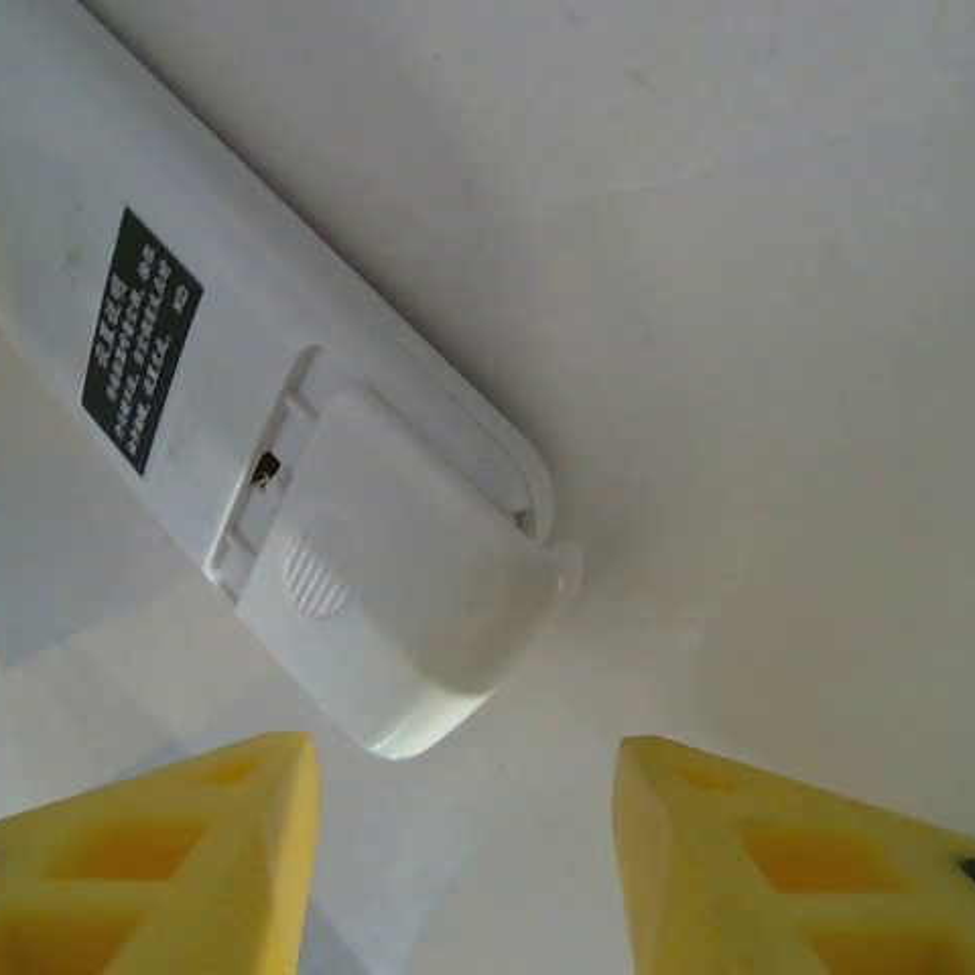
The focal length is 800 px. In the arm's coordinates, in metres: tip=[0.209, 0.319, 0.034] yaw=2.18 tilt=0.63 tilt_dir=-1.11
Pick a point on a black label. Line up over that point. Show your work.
Black label: at (151, 293)
Going straight down, the gripper lands at: (562, 682)
Offset right in the image: about -0.055 m
Offset up in the image: about 0.051 m
Image right, in the arm's axes = (cos(yaw), sin(yaw)) = (cos(2.18), sin(2.18)) = (-0.572, 0.820)
Image up, in the arm's axes = (-sin(yaw), cos(yaw)) = (-0.820, -0.572)
Move = offset right * image right + offset up * image up = -0.055 * (-0.572, 0.820) + 0.051 * (-0.820, -0.572) = (-0.010, -0.074) m
Goal = tip + move = (0.209, 0.319) + (-0.010, -0.074) = (0.199, 0.245) m
Distance to move = sqrt((-0.010)^2 + (-0.074)^2) = 0.075 m
Lined up already (within 0.02 m)? 0.075 >= 0.02, so no
